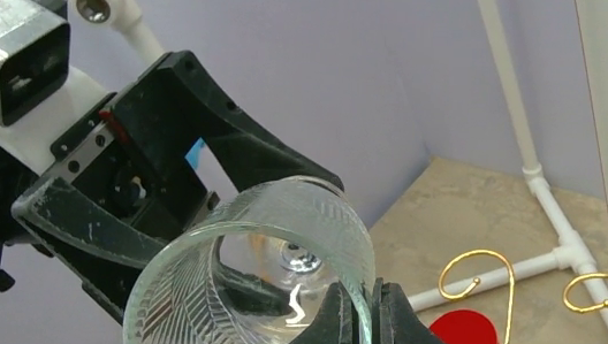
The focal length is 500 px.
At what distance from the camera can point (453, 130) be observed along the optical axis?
954mm

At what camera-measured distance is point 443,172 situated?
39.41 inches

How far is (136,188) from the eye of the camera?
10.98 inches

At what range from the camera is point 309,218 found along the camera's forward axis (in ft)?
0.488

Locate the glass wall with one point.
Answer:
(248, 274)

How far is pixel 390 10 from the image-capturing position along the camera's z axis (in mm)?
869

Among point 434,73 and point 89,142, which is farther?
point 434,73

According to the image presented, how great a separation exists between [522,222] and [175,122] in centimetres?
68.7

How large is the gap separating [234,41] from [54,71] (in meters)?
0.546

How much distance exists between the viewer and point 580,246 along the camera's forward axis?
68.3cm

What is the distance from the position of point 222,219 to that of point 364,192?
85.1cm

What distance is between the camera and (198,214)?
315mm

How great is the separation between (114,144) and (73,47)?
45.0 centimetres

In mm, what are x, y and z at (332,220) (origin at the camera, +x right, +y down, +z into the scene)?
(9, 15, 151)

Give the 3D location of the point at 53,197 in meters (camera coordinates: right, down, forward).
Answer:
(-0.103, 0.011, 0.224)

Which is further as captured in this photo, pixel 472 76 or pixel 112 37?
pixel 472 76

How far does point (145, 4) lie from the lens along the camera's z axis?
0.691 meters
